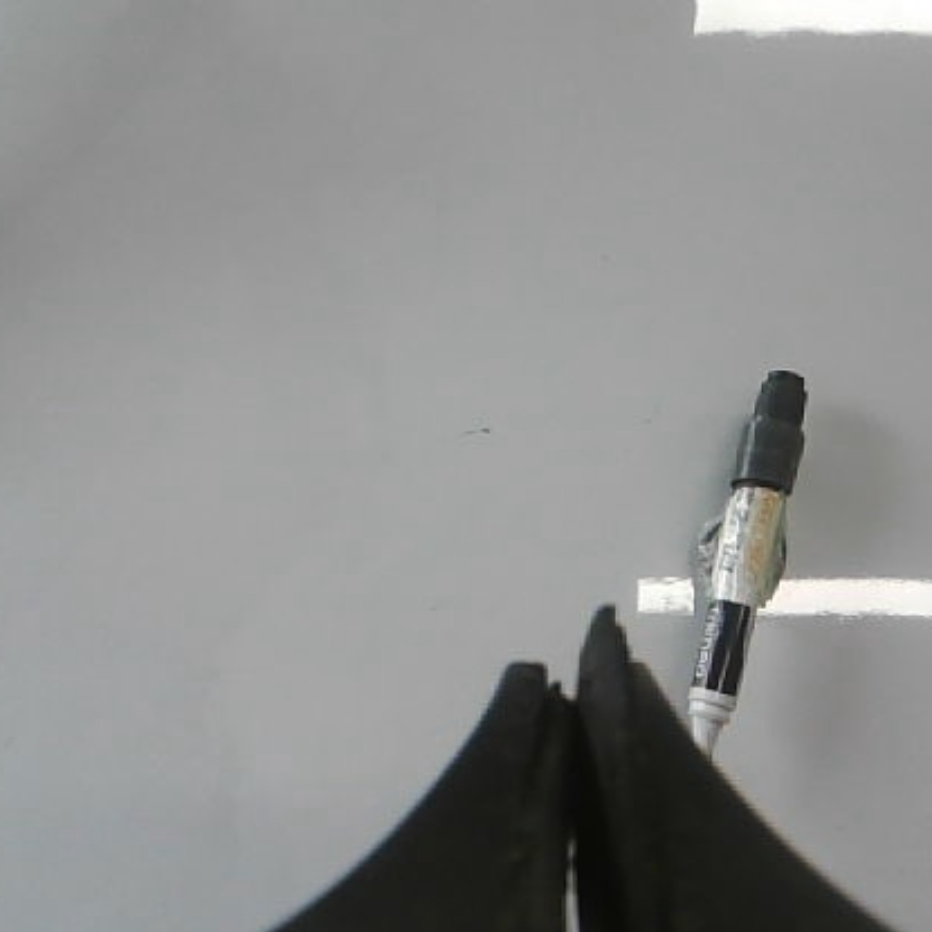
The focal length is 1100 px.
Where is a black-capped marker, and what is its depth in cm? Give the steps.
Position in the image: (748, 551)
Edges: (699, 555), (784, 567)
Size in the image = sqrt((784 - 699)^2 + (567 - 555)^2) = 86 px
Actual size: about 2.8 cm
Depth = focal length * actual size / size in the image = 1100 * 2.8 / 86 = 35.8 cm
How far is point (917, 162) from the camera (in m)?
0.40
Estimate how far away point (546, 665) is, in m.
0.37
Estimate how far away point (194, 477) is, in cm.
37.4
